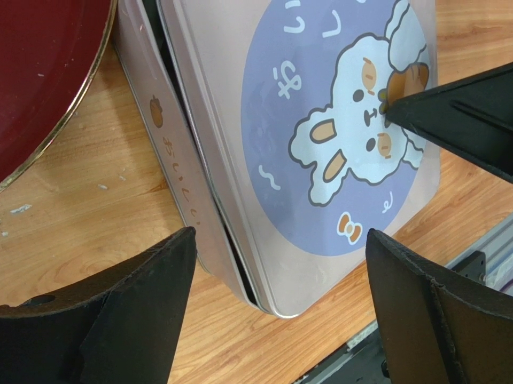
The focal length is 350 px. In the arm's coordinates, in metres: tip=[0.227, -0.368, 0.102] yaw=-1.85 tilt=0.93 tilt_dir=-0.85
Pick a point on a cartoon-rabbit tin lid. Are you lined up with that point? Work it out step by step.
Cartoon-rabbit tin lid: pixel (306, 62)
Going straight down, the gripper lands at: (252, 229)
Offset right in the picture ≈ 0.030 m
Offset up in the picture ≈ 0.081 m
Picture right, in the arm's axes = (cos(yaw), sin(yaw)) = (cos(-1.85), sin(-1.85)) = (-0.276, -0.961)
Picture up, in the arm's axes = (-sin(yaw), cos(yaw)) = (0.961, -0.276)
Move = offset right · picture right + offset up · picture up = 0.030 · (-0.276, -0.961) + 0.081 · (0.961, -0.276) = (0.070, -0.051) m
Goal = tip + move = (0.227, -0.368) + (0.070, -0.051) = (0.297, -0.419) m
Length of the move = √(0.070² + (-0.051)²) = 0.087 m
Lined up (within 0.02 m)? 0.087 ≥ 0.02, so no
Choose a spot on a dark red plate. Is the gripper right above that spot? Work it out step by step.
Dark red plate: pixel (19, 47)
Going straight down, the gripper lands at: (252, 229)
Offset right in the picture ≈ -0.085 m
Offset up in the picture ≈ 0.084 m
Picture right, in the arm's axes = (cos(yaw), sin(yaw)) = (cos(-1.85), sin(-1.85)) = (-0.276, -0.961)
Picture up, in the arm's axes = (-sin(yaw), cos(yaw)) = (0.961, -0.276)
Move = offset right · picture right + offset up · picture up = -0.085 · (-0.276, -0.961) + 0.084 · (0.961, -0.276) = (0.104, 0.059) m
Goal = tip + move = (0.227, -0.368) + (0.104, 0.059) = (0.331, -0.309) m
Length of the move = √(0.104² + 0.059²) = 0.120 m
Lined up (within 0.02 m)? 0.120 ≥ 0.02, so no
